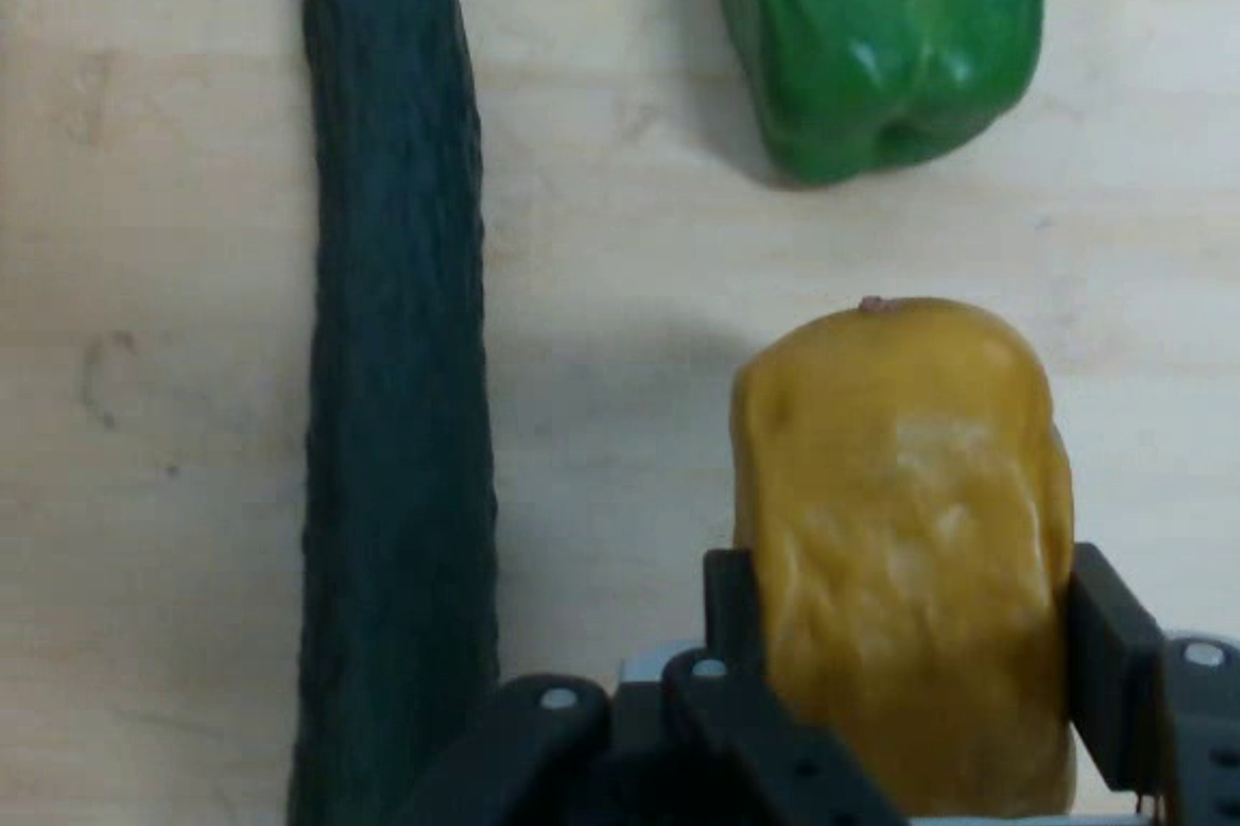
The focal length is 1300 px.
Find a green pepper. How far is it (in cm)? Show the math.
Position in the image: (885, 48)
Endpoints: (742, 69), (1036, 69)
Apparent span = 1036 - 742 = 294 px
True span ≈ 6.5 cm
Distance = focal length × true span / apparent span = 1300 × 6.5 / 294 = 28.7 cm
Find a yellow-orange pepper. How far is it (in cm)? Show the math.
Position in the image: (906, 557)
Endpoints: (754, 559), (1073, 556)
Apparent span = √((1073 - 754)² + (559 - 556)²) = 319 px
True span ≈ 4.5 cm
Distance = focal length × true span / apparent span = 1300 × 4.5 / 319 = 18.3 cm
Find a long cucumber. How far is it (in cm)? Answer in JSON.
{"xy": [400, 428], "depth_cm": 28.3}
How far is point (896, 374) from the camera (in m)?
0.18
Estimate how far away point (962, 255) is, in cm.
32.2
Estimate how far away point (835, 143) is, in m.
0.29
